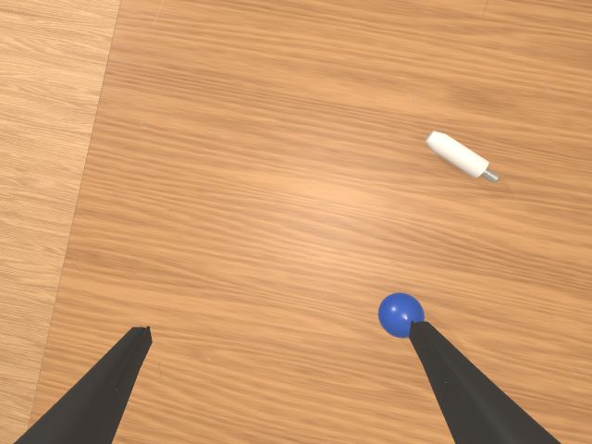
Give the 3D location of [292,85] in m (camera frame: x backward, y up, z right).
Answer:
(-0.232, 0.088, -0.003)

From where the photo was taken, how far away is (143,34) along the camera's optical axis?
0.767 feet

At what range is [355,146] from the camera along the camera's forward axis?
0.23 metres

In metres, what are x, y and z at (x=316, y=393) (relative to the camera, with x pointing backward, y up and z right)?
(-0.224, -0.107, 0.012)

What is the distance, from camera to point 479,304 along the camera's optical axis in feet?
0.74

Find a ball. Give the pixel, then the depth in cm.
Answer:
(400, 314), 20.1 cm

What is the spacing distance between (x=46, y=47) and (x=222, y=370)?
1.25 meters

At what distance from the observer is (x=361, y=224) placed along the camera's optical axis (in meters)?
0.23

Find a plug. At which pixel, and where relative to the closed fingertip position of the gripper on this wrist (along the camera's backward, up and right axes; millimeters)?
[460, 156], offset (-89, 78, 103)

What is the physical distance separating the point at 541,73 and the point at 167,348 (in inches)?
11.50

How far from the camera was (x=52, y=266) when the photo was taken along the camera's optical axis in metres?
1.03

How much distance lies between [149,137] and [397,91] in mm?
162

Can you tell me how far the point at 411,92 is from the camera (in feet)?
0.76

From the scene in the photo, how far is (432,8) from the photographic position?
23.4 centimetres

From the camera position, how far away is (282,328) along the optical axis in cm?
22.6

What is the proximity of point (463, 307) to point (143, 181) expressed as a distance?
0.22 m
